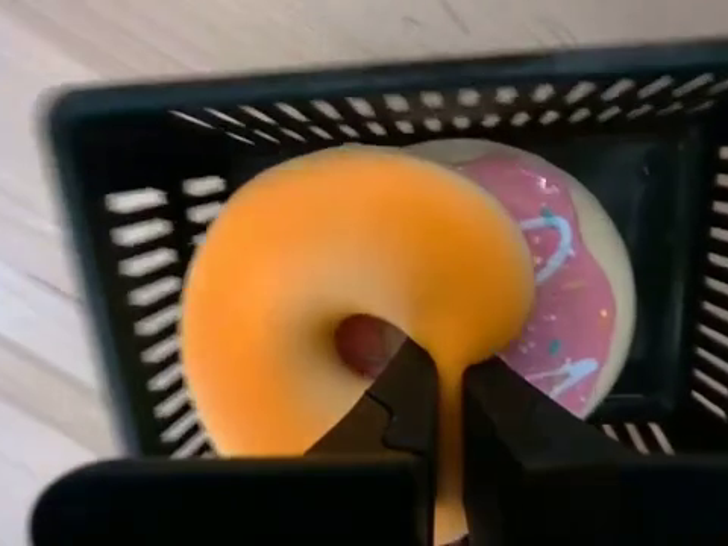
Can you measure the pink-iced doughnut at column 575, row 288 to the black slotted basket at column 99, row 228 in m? 0.099
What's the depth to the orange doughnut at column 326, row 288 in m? 0.094
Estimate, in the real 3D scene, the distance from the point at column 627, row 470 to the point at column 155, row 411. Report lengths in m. 0.105
